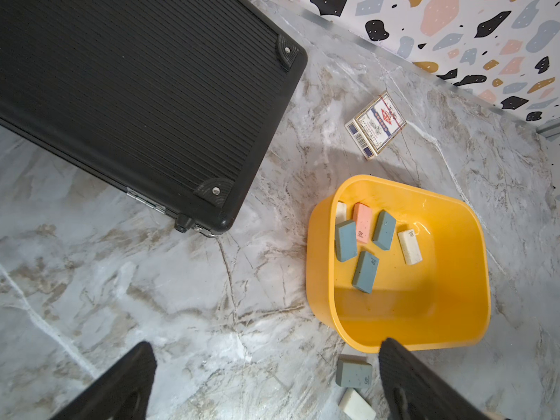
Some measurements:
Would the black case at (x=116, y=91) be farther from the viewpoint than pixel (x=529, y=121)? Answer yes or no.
No.
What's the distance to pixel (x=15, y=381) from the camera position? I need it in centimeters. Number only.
16.3
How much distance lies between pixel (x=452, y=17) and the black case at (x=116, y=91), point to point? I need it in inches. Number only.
19.3
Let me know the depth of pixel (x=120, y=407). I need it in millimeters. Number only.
70
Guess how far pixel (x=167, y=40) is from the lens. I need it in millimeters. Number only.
194
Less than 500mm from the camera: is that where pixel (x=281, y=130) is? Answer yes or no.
Yes.
